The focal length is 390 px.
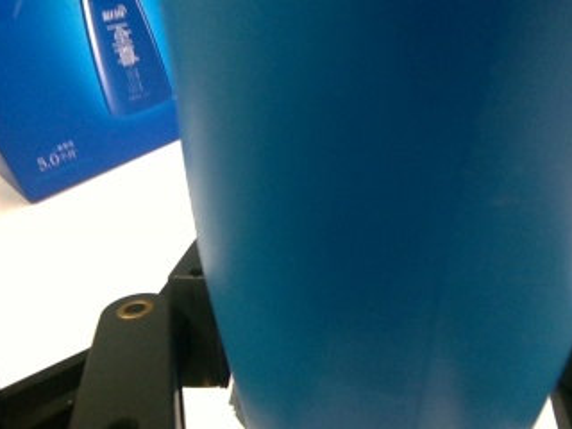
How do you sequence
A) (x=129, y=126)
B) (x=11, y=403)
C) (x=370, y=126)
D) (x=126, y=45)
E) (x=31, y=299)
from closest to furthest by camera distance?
(x=370, y=126)
(x=11, y=403)
(x=31, y=299)
(x=126, y=45)
(x=129, y=126)

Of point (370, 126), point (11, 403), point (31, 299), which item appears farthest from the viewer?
point (31, 299)

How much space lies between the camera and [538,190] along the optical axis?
3.9 centimetres

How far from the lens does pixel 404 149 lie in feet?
0.125

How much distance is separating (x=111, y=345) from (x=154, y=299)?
14mm

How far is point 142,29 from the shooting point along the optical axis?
1.193 feet

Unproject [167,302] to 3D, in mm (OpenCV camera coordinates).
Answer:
(-23, 17, 79)

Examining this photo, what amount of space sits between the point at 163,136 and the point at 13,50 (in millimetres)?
144

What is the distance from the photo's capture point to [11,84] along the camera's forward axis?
0.315 m

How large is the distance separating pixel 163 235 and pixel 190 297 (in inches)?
9.33

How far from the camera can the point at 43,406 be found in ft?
0.226

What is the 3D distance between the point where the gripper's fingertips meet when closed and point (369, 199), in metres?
0.071

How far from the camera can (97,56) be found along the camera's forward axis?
13.68 inches

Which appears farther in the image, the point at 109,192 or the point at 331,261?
the point at 109,192

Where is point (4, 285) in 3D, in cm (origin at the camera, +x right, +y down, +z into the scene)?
(-19.2, 4.8, 27.9)

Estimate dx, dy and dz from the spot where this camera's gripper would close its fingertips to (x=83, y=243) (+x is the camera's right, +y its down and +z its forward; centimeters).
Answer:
(-17.1, 1.6, 19.5)

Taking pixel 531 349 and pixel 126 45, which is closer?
pixel 531 349

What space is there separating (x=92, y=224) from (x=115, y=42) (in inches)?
6.39

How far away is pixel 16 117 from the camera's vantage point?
325mm

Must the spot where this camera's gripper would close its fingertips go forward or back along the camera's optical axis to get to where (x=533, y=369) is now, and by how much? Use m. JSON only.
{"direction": "back", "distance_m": 0.055}

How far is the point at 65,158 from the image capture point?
0.361m

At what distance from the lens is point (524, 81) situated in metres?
0.034

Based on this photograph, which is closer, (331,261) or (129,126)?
(331,261)

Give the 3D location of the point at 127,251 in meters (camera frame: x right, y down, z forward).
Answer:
(-0.116, 0.027, 0.294)

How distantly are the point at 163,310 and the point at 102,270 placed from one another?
0.229 m

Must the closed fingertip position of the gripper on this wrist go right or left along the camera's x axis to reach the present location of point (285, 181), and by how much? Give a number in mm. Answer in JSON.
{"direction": "left", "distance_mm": 17}

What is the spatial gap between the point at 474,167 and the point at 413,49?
0.013 m
